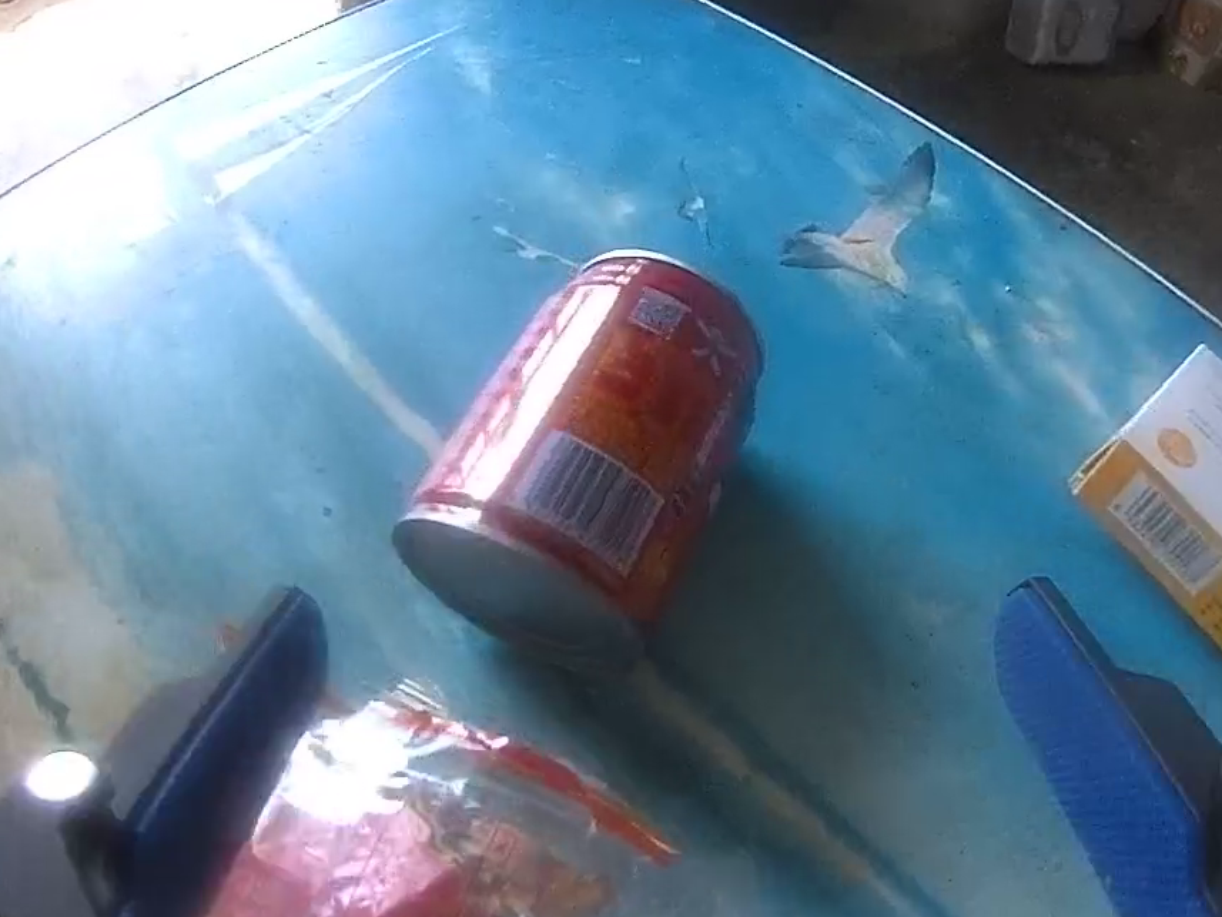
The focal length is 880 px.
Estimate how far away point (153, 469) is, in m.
0.240
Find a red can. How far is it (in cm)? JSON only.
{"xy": [559, 515], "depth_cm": 17.0}
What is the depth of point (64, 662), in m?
0.197
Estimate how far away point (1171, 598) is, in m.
0.232
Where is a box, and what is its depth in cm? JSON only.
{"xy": [1209, 482], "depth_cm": 21.1}
